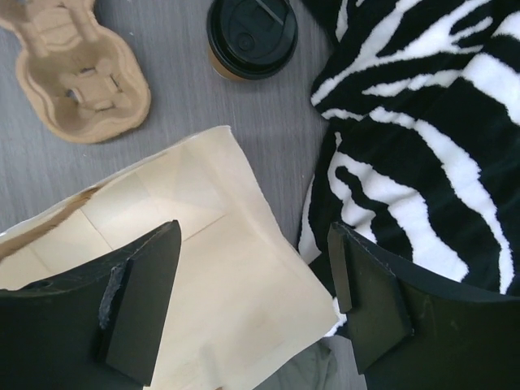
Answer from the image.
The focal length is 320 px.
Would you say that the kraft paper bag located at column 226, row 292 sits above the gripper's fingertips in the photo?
No.
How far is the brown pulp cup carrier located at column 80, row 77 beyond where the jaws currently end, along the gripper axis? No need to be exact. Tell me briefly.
230 millimetres ahead.
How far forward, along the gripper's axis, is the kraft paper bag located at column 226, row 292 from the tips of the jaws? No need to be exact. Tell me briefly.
Around 80 millimetres forward.
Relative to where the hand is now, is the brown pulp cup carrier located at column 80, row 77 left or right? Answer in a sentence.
Pretty sure it's left.
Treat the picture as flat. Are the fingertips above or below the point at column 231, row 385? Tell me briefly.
The fingertips appear above the point at column 231, row 385 in the picture.
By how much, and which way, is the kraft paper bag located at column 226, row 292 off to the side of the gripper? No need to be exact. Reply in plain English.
41 millimetres left to line up with the kraft paper bag located at column 226, row 292.
